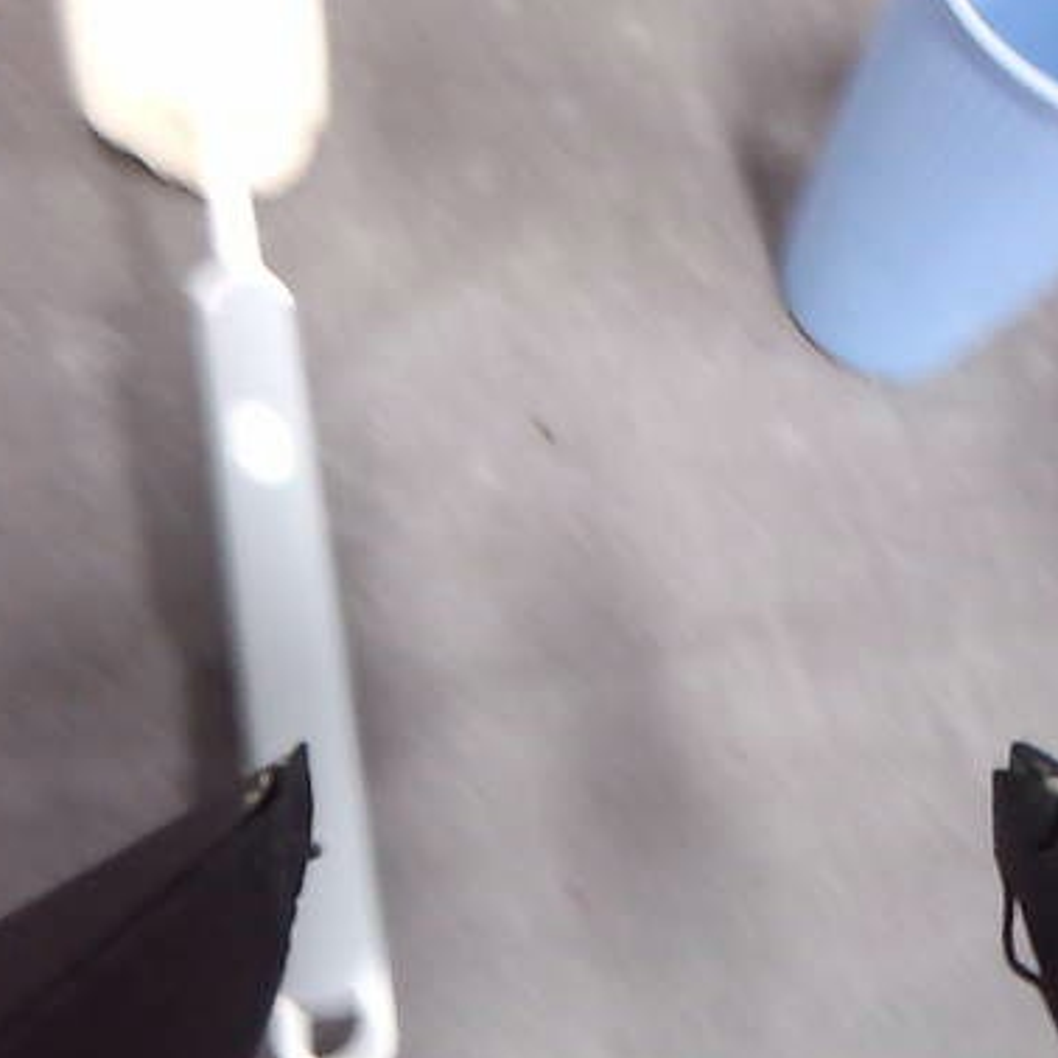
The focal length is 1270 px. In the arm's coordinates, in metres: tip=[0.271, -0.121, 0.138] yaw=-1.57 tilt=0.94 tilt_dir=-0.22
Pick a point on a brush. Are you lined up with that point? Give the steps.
Brush: at (275, 566)
Where the gripper would land if lowered straight down: (462, 1024)
Offset right in the image ~ -0.047 m
Offset up in the image ~ 0.078 m
Image right, in the arm's axes = (cos(yaw), sin(yaw)) = (cos(-1.57), sin(-1.57)) = (0.001, -1.000)
Image up, in the arm's axes = (-sin(yaw), cos(yaw)) = (1.000, 0.001)
Move = offset right * image right + offset up * image up = -0.047 * (0.001, -1.000) + 0.078 * (1.000, 0.001) = (0.078, 0.047) m
Target = tip + move = (0.271, -0.121) + (0.078, 0.047) = (0.349, -0.074) m
Length of the move = sqrt(0.078**2 + 0.047**2) = 0.091 m
Lined up (within 0.02 m)? 0.091 >= 0.02, so no
